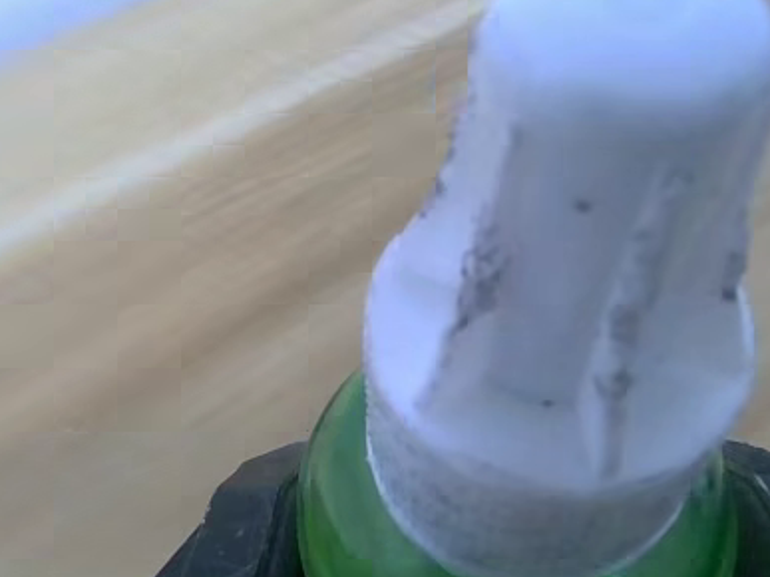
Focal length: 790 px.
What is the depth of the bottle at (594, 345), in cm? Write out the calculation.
Actual span ≈ 2.8 cm
Edges: (367, 321), (752, 362)
Apparent span = √((752 − 367)² + (362 − 321)²) = 387 px
Distance = focal length × actual span / apparent span = 790 × 2.8 / 387 = 5.7 cm
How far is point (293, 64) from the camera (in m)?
0.17
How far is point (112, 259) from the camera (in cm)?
14.2
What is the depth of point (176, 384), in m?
0.13
